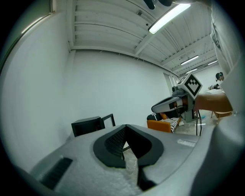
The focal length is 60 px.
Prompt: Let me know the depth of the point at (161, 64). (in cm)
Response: 250.9

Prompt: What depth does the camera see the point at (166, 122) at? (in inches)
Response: 41.7

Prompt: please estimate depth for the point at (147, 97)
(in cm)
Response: 176.1

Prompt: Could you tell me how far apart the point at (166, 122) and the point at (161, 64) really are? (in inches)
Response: 115.8

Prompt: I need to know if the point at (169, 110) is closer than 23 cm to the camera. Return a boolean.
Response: True

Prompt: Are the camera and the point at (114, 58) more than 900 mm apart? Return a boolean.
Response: True

